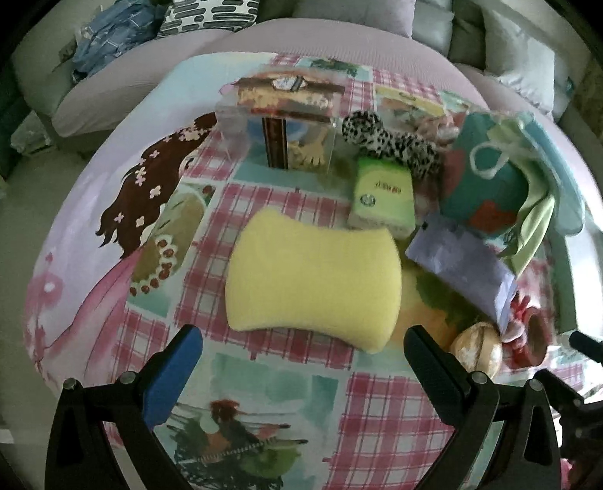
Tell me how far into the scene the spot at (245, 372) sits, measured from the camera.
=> 12.8cm.
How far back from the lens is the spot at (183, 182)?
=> It's roughly 19.2cm from the lens.
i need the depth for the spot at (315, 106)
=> 15.5cm, roughly.
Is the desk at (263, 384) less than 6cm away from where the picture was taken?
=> no
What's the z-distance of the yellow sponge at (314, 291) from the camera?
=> Maybe 12.3cm.
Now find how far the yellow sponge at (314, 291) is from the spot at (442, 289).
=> It's about 10.6cm.
